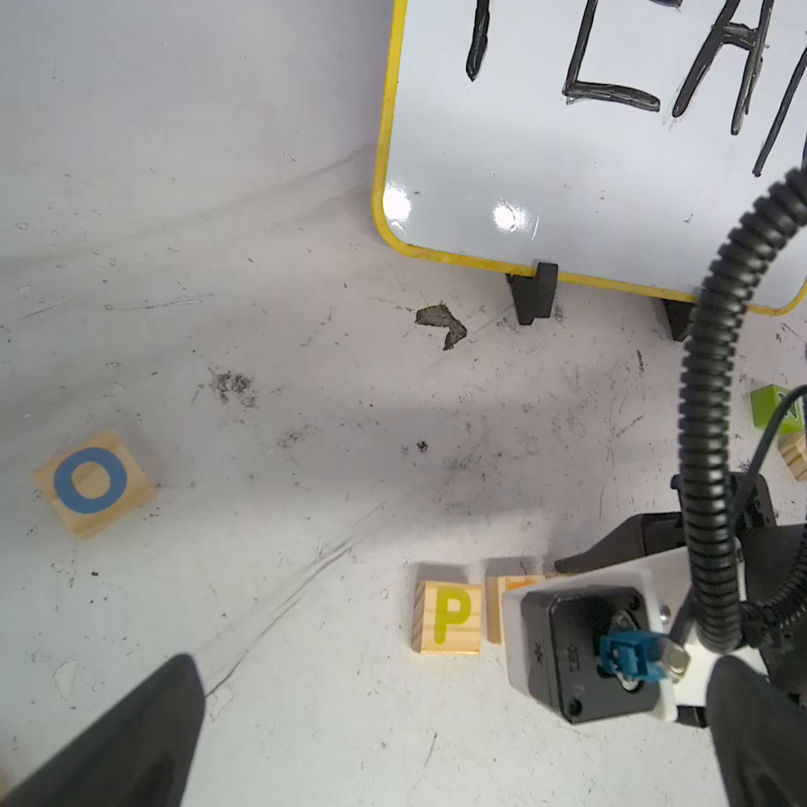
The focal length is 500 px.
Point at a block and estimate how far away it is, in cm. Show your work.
Location: (92, 482)
Endpoints: (71, 450), (117, 519)
Size in pixels = √((117 − 71)² + (519 − 450)²) = 83 px
Physical size ≈ 3.1 cm
Depth = focal length × physical size ÷ size in pixels = 500 × 3.1 ÷ 83 = 18.7 cm
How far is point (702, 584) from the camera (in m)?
0.115
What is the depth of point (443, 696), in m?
0.240
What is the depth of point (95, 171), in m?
0.246
